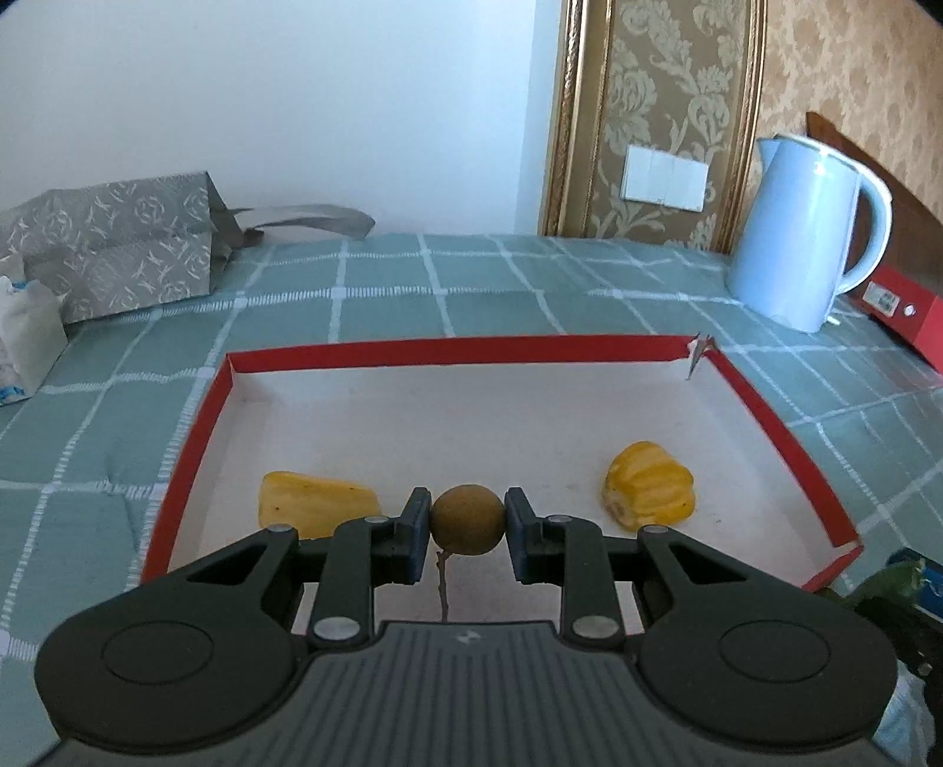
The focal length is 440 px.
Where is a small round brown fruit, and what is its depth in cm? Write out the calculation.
Position in the image: (466, 520)
Opposite edges: (467, 484), (467, 554)
Size in pixels = 554 − 484 = 70 px
Physical size ≈ 2.1 cm
Depth = focal length × physical size ÷ size in pixels = 440 × 2.1 ÷ 70 = 13.2 cm
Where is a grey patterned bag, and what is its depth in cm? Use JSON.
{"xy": [125, 246], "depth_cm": 30.5}
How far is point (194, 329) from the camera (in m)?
0.312
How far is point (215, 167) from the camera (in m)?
0.525
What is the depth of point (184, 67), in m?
0.413
